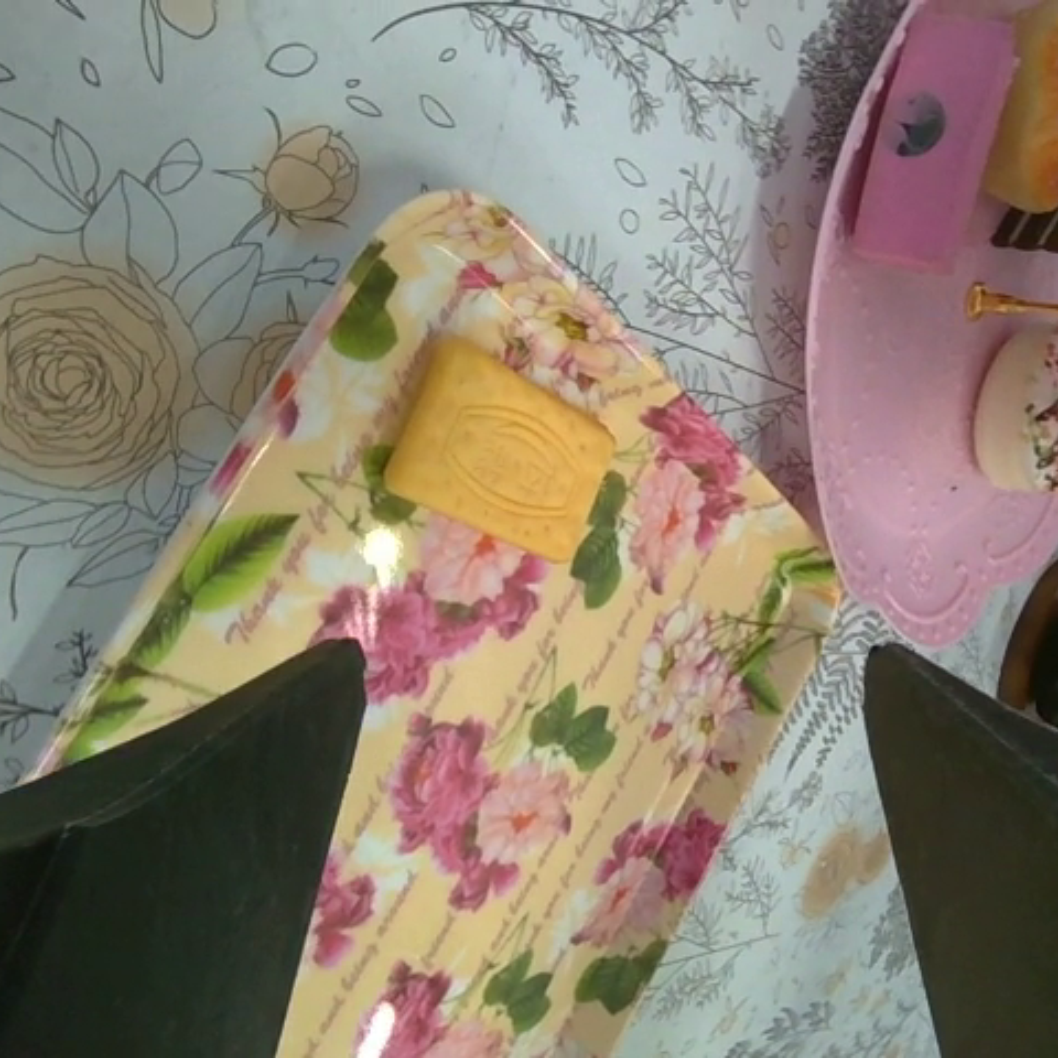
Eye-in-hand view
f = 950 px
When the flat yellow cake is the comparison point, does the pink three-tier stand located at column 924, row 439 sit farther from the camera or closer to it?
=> farther
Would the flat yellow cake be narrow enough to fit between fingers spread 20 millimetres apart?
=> nope
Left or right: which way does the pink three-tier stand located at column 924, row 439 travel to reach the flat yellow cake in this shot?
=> left
